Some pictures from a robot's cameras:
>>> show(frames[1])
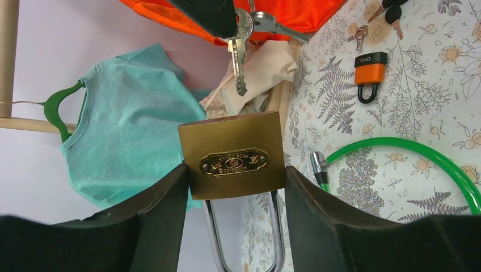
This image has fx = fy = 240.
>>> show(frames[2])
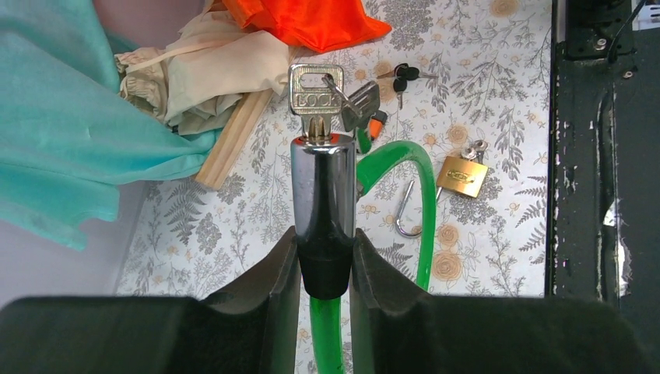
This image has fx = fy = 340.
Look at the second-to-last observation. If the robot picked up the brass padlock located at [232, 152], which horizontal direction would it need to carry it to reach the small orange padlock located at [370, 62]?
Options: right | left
right

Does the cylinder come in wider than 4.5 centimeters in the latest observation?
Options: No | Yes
No

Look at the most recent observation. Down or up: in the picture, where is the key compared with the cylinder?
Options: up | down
up

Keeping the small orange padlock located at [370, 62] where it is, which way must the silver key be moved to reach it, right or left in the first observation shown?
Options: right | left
right

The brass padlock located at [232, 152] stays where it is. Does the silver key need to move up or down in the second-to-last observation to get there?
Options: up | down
down

